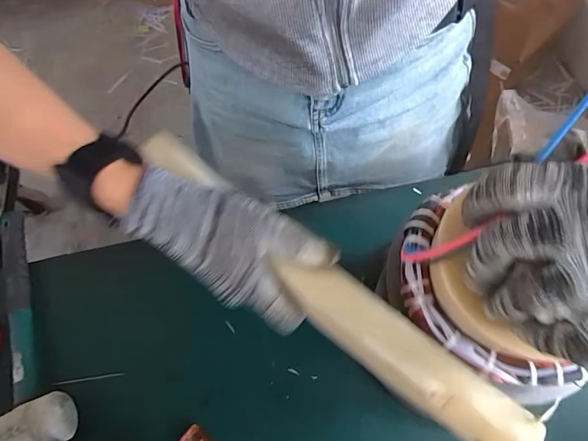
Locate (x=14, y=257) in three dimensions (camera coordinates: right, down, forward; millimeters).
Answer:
(-323, 42, 456)

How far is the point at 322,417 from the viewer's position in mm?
378

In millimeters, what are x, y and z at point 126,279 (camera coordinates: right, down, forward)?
(-234, 82, 548)

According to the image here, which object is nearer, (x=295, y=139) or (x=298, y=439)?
(x=298, y=439)

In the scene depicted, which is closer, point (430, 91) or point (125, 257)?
point (430, 91)

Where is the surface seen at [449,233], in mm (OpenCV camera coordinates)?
(92, 8, 224)

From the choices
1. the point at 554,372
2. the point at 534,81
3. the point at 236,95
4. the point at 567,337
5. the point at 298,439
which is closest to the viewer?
the point at 567,337

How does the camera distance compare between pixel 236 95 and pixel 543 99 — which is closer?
pixel 236 95

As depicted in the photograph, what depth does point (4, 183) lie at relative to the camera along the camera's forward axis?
3.875ft

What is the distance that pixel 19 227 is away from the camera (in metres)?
0.481

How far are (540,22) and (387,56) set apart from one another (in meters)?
1.204

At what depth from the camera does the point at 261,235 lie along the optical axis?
0.252 m

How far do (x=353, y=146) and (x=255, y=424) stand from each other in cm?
33.9

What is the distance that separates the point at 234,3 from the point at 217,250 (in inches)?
7.71

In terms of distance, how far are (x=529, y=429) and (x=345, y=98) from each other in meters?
0.331

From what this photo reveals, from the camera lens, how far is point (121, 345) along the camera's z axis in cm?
51.6

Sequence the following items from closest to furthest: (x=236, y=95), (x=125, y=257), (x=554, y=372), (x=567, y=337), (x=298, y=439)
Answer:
(x=567, y=337) → (x=554, y=372) → (x=298, y=439) → (x=236, y=95) → (x=125, y=257)

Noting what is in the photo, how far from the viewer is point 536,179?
0.174m

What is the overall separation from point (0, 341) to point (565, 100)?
1.667 meters

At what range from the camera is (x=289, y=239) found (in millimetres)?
253

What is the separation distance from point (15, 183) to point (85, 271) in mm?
948

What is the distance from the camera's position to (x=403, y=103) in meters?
0.454

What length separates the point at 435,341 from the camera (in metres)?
0.241
